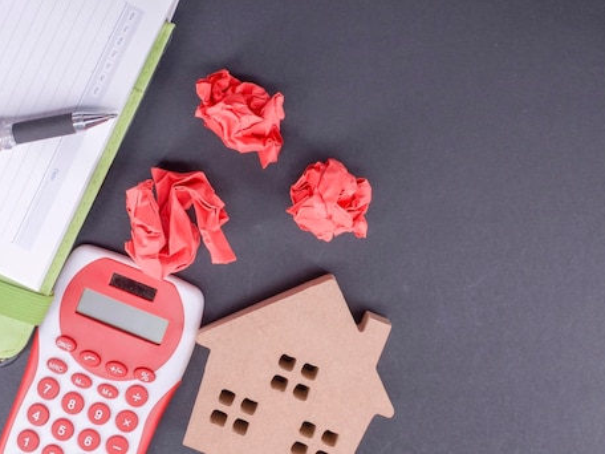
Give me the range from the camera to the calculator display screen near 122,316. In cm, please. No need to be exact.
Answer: 46 centimeters.
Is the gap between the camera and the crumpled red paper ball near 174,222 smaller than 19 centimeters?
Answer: No.
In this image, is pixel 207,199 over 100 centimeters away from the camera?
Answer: No.
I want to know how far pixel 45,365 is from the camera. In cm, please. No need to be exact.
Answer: 46 centimeters.
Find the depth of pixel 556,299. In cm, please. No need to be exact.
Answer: 47 centimeters.
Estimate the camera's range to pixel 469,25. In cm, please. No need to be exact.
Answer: 47 centimeters.
